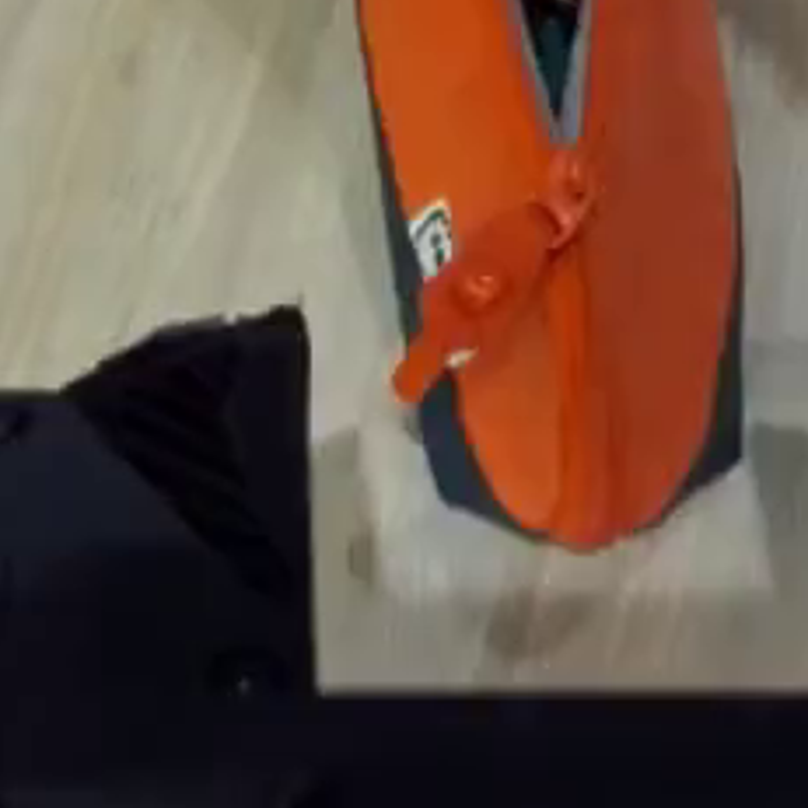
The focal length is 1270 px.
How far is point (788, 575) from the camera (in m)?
0.310
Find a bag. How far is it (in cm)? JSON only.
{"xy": [554, 134], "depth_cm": 25.3}
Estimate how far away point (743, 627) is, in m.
0.309
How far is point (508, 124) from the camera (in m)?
0.259
